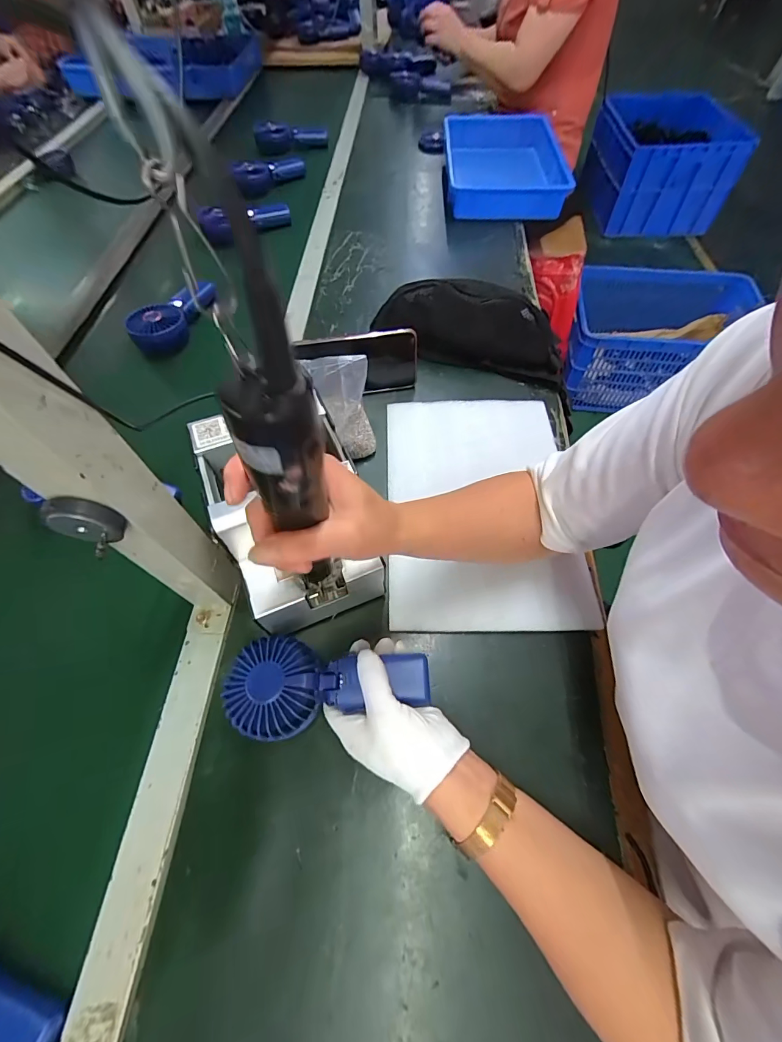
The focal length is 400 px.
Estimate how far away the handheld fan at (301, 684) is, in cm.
36.2
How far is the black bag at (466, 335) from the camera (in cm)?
62.0
